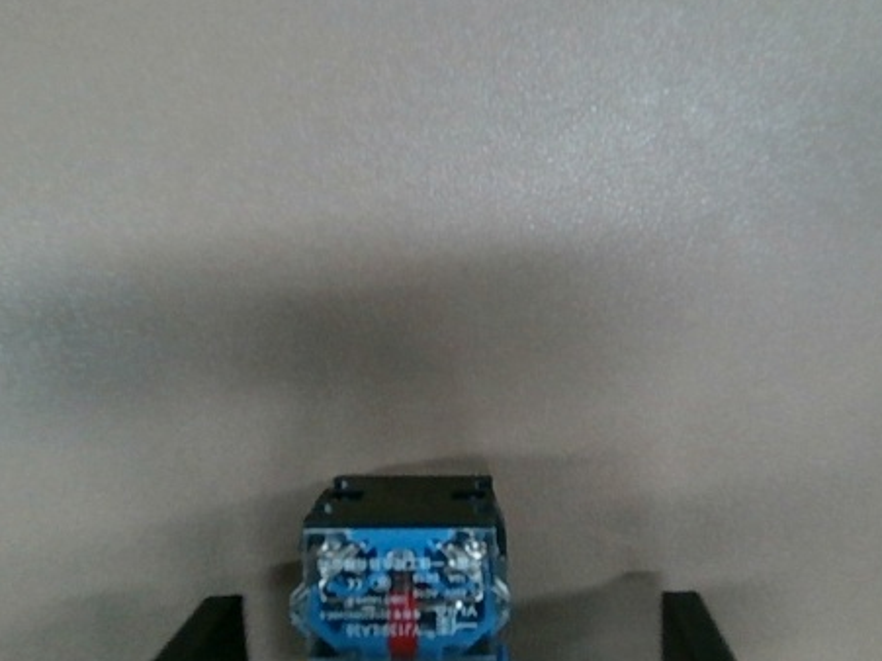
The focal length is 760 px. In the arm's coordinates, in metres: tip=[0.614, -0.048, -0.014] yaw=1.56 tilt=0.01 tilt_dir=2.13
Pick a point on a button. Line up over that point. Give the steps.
Button: pixel (401, 616)
Where the gripper would land: (453, 610)
Gap right in the image ~ -0.006 m
Gap up in the image ~ 0.016 m
Image right, in the arm's axes = (cos(yaw), sin(yaw)) = (cos(1.56), sin(1.56)) = (0.011, 1.000)
Image up, in the arm's axes = (-sin(yaw), cos(yaw)) = (-1.000, 0.011)
Move = gap right * image right + gap up * image up = -0.006 * (0.011, 1.000) + 0.016 * (-1.000, 0.011) = (-0.016, -0.006) m
Goal = tip + move = (0.614, -0.048) + (-0.016, -0.006) = (0.598, -0.054) m
Distance to move = sqrt((-0.016)**2 + (-0.006)**2) = 0.017 m
Lined up to begin with (within 0.02 m)? 0.017 < 0.02, so yes
